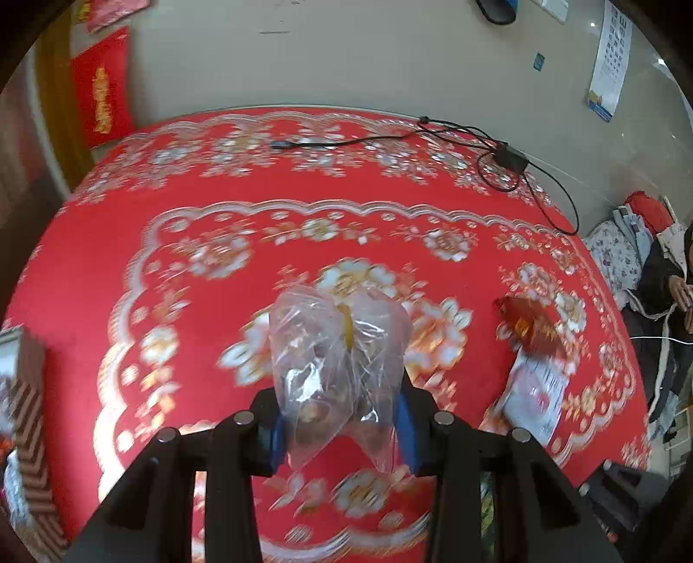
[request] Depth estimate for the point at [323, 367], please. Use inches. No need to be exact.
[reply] Approximately 3 in.
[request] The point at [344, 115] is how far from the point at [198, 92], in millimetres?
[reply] Looks like 290 mm.
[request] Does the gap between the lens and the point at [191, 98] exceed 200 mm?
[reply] Yes
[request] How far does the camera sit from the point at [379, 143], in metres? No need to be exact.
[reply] 0.33 m, roughly.
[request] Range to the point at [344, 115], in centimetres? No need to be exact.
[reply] Roughly 39 cm from the viewpoint.
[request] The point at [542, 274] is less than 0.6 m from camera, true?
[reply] Yes
